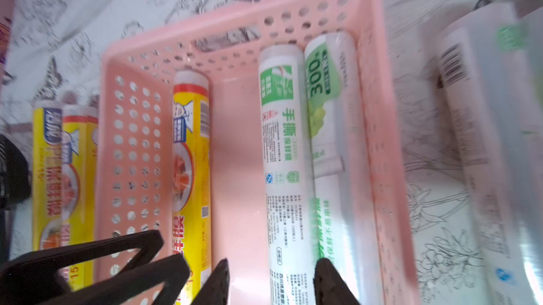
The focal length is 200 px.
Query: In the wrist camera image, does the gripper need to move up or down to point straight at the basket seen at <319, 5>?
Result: Up
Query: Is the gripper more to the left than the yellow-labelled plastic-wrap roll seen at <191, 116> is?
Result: No
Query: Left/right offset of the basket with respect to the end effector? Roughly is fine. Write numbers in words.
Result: Right: thirty-five millimetres
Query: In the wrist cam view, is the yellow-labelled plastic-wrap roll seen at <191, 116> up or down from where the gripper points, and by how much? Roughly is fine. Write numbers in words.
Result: Up: twenty-five millimetres
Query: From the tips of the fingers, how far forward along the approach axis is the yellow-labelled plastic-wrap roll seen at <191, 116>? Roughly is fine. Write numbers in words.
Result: One hundred fifty-four millimetres
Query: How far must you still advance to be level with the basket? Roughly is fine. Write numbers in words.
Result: One hundred thirty-one millimetres
